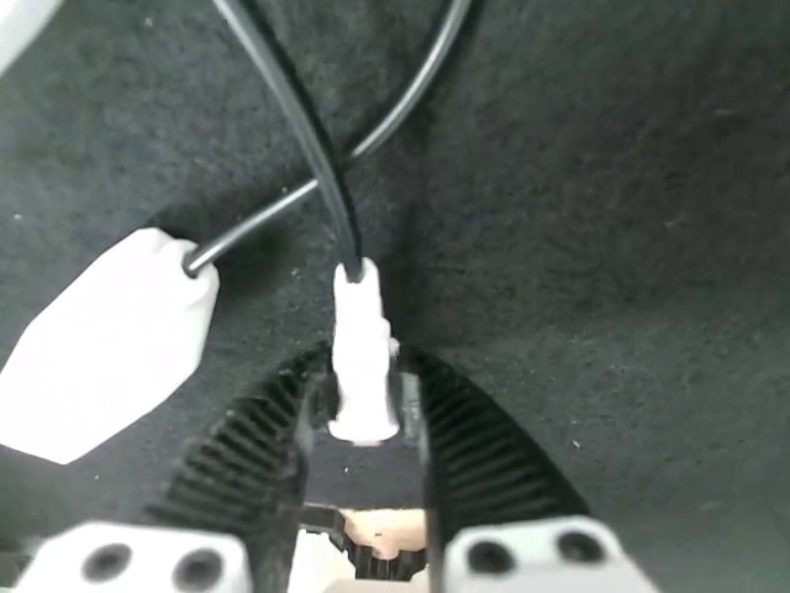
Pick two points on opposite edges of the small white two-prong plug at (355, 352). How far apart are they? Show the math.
Physical size ≈ 1.4 cm
Opposite edges: (332, 352), (396, 352)
Size in pixels = 396 - 332 = 64 px
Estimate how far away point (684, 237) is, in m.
0.106
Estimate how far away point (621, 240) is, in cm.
10.7
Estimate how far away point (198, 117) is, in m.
0.095
